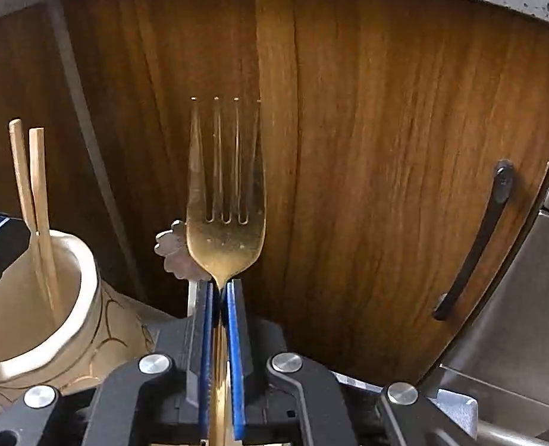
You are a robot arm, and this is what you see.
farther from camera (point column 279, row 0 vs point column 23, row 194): point column 279, row 0
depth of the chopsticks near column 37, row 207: 14.3 cm
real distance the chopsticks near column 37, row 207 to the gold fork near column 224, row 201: 8.9 cm
